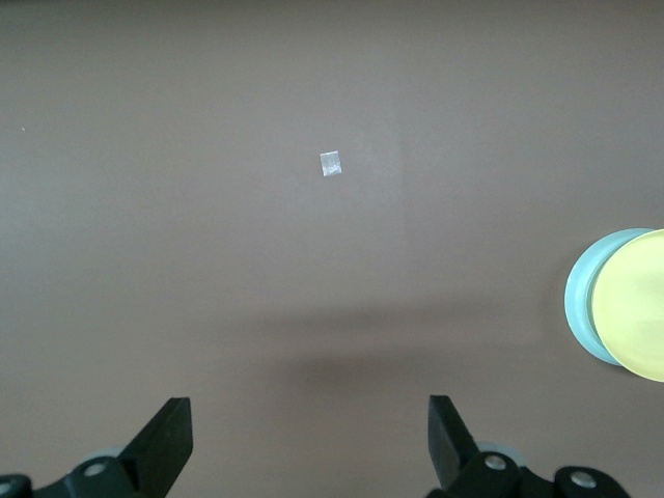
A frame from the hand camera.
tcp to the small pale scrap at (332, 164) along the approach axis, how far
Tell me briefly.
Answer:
The small pale scrap at (332, 164) is 0.371 metres ahead.
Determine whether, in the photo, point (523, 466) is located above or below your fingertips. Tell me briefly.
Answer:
Point (523, 466) appears below the fingertips in the photo.
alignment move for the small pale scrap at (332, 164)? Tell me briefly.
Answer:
Translate 0.006 metres right and 0.146 metres up.
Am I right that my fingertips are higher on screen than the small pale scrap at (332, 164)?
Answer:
No.
